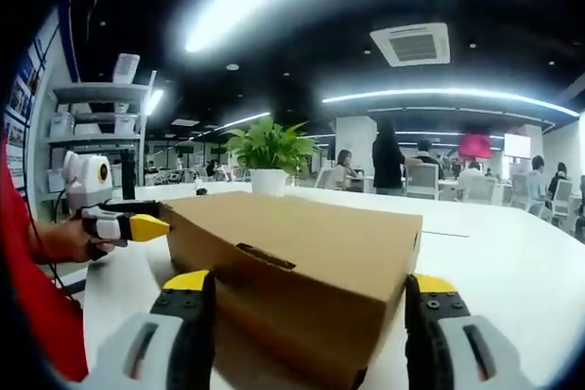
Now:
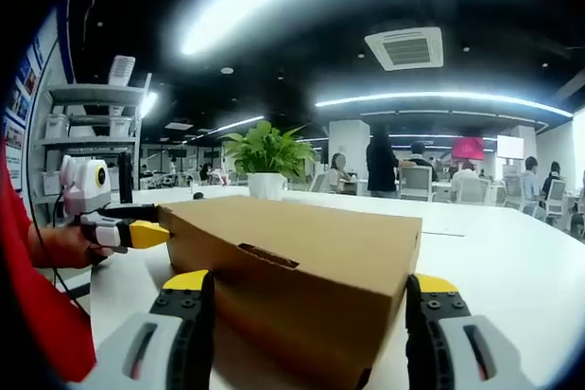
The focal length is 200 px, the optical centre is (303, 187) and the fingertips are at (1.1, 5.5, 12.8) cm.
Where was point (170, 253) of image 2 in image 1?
[170, 248]
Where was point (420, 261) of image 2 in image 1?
[420, 261]
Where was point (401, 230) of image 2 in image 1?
[401, 229]
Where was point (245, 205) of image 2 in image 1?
[245, 202]
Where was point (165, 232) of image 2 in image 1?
[166, 225]
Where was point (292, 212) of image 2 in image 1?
[292, 209]
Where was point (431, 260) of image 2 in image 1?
[432, 260]
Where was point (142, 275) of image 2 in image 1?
[142, 271]
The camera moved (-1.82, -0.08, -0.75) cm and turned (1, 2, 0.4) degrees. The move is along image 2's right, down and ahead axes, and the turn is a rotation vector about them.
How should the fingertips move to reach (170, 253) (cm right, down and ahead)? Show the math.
Same point in image 1: (170, 248)
Lens distortion: too large to triangulate
Depth ≈ 21.4 cm
Right of the camera ≈ -17.8 cm
Down from the camera ≈ 8.8 cm
Offset = (right, down, depth) - fingertips = (-17.8, 8.8, 21.4) - (1.1, 5.5, 12.8) = (-18.9, 3.3, 8.6) cm
Between the fingers? no
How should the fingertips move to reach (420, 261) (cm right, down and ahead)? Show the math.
Same point in image 1: (420, 261)
Lens distortion: too large to triangulate
Depth ≈ 26.8 cm
Right of the camera ≈ 19.0 cm
Down from the camera ≈ 12.0 cm
Offset = (right, down, depth) - fingertips = (19.0, 12.0, 26.8) - (1.1, 5.5, 12.8) = (17.9, 6.5, 14.0) cm
Between the fingers? no
